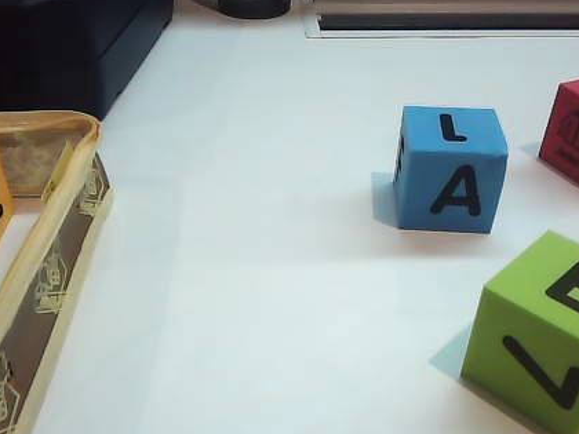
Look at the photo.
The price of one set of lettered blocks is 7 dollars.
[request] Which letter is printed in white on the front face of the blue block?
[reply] The letter is black, an A.
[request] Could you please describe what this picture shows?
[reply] The picture shows several coloured blocks, some marked with black characters, on a white surface, with a shallow open container at the left and dark objects in the background.
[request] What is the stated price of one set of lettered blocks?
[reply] The stated price of one set is 7 dollars.
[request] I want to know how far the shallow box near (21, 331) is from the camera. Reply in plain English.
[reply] Around 24 centimeters.
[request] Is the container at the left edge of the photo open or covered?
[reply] Open
